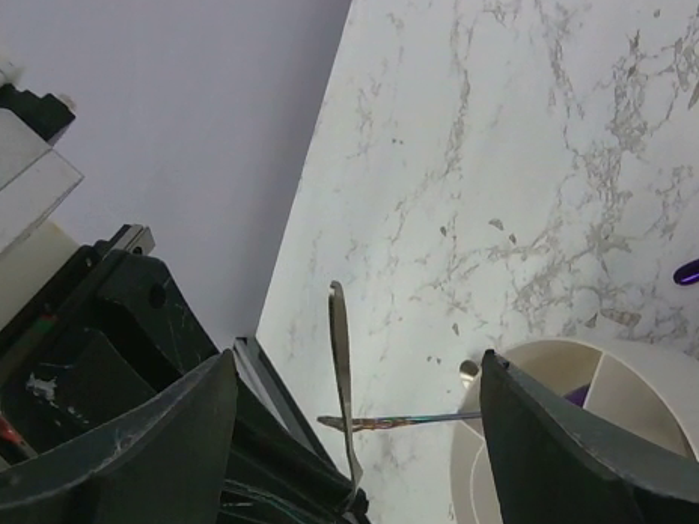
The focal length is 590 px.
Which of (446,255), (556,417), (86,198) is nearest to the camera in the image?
(556,417)

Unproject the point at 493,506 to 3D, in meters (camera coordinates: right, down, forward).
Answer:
(0.070, 0.119, 0.279)

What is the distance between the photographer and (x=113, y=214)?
0.725m

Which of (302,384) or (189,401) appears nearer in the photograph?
(189,401)

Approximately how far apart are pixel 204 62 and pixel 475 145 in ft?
1.217

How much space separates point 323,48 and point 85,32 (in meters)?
0.274

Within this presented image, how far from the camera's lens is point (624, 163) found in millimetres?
364

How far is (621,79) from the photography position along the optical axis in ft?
1.225

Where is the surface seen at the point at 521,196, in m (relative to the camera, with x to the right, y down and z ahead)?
(0.128, -0.048, 0.434)

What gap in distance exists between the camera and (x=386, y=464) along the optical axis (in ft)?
1.767

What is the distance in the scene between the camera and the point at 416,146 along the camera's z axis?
1.805 feet

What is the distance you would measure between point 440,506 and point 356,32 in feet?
1.639

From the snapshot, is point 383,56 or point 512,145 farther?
point 383,56

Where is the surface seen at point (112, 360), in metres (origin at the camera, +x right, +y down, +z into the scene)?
(-0.067, 0.028, 0.168)

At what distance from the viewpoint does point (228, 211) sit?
79.1 cm

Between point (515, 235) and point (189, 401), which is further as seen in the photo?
point (515, 235)

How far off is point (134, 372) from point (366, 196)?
1.498ft

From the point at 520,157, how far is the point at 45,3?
495mm

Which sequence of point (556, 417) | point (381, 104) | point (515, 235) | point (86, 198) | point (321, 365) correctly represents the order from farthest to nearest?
point (86, 198)
point (321, 365)
point (381, 104)
point (515, 235)
point (556, 417)

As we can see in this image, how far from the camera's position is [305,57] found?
745 millimetres

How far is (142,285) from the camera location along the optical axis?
0.179 meters

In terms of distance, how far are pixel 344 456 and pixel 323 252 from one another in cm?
22.8

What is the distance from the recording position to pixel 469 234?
47.8 centimetres
